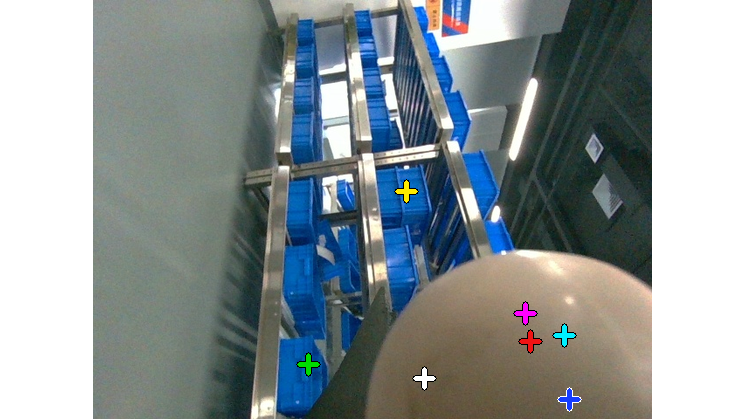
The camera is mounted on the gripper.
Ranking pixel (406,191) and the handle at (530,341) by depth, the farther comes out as pixel (406,191).
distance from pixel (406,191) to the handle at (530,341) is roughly 81 in
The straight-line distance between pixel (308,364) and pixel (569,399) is 71 in.
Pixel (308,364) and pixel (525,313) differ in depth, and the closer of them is pixel (525,313).
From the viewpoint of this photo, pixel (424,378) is 3 in away.
